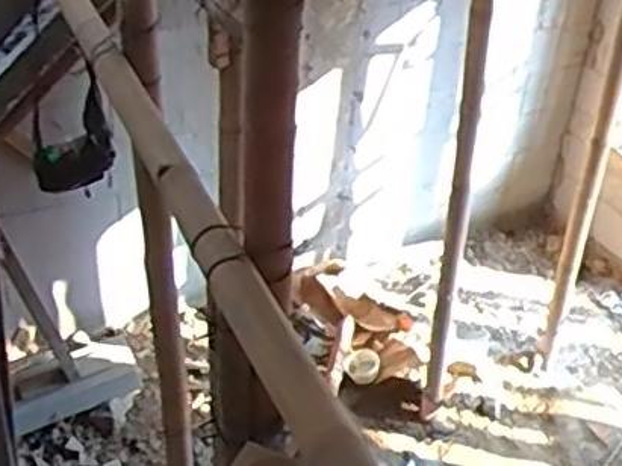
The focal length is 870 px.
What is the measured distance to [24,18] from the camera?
6.237 feet

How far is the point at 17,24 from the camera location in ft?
6.259

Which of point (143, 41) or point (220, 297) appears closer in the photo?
point (220, 297)

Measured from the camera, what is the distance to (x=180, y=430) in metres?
2.049

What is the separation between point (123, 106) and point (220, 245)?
0.456 m

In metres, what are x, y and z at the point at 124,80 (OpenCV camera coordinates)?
(-0.301, -0.246, 1.414)

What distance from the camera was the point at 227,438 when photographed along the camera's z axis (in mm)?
1181

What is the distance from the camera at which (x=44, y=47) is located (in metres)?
1.954

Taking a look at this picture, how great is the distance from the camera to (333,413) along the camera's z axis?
2.798ft

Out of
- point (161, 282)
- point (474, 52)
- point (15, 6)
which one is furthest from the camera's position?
point (474, 52)

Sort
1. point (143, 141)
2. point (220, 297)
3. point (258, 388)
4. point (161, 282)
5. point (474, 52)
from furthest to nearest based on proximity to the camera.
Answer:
point (474, 52) → point (161, 282) → point (143, 141) → point (258, 388) → point (220, 297)

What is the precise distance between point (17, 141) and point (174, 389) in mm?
864

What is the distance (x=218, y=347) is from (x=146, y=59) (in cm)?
52.4

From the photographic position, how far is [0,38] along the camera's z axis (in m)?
1.925

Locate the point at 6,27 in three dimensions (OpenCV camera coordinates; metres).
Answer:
(-0.663, -0.447, 1.907)

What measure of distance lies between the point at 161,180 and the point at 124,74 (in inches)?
13.73

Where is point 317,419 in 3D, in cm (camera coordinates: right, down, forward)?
(0.6, 18.4, 85.7)

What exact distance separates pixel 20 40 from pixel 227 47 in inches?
17.91

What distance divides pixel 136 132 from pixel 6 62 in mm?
794

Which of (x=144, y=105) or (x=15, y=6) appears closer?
(x=144, y=105)

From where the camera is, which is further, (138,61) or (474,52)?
(474,52)

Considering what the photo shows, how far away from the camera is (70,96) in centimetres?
274.9

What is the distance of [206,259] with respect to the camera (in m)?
1.039
